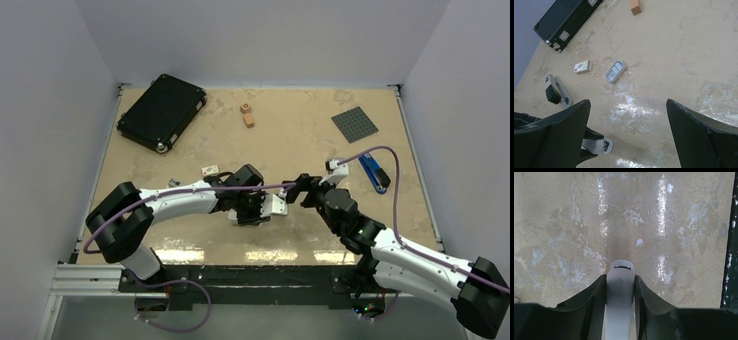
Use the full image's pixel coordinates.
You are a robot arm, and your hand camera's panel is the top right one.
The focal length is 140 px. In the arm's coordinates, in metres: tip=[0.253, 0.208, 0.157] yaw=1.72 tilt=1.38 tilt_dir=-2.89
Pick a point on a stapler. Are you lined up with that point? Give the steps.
Stapler: pixel (556, 93)
Where the gripper would land if it went straight down: (663, 126)
Error right in the image ≈ -0.261 m
Error up in the image ≈ 0.098 m
Image right, in the arm's axes = (cos(yaw), sin(yaw)) = (cos(1.72), sin(1.72)) = (-0.149, 0.989)
Image up, in the arm's axes = (-sin(yaw), cos(yaw)) = (-0.989, -0.149)
Move = error right × image right + error up × image up = -0.261 × (-0.149, 0.989) + 0.098 × (-0.989, -0.149) = (-0.058, -0.273) m
New position = tip + move = (0.253, 0.208) + (-0.058, -0.273) = (0.195, -0.065) m
Length of the move = √((-0.058)² + (-0.273)²) = 0.279 m
Lined up (within 0.02 m)? 0.279 ≥ 0.02, so no
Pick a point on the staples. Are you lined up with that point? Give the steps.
Staples: pixel (615, 71)
Where the gripper would land if it went straight down: (663, 126)
Error right in the image ≈ -0.101 m
Error up in the image ≈ 0.141 m
Image right, in the arm's axes = (cos(yaw), sin(yaw)) = (cos(1.72), sin(1.72)) = (-0.149, 0.989)
Image up, in the arm's axes = (-sin(yaw), cos(yaw)) = (-0.989, -0.149)
Move = error right × image right + error up × image up = -0.101 × (-0.149, 0.989) + 0.141 × (-0.989, -0.149) = (-0.124, -0.121) m
New position = tip + move = (0.253, 0.208) + (-0.124, -0.121) = (0.129, 0.087) m
Length of the move = √((-0.124)² + (-0.121)²) = 0.173 m
Lined up (within 0.02 m)? 0.173 ≥ 0.02, so no
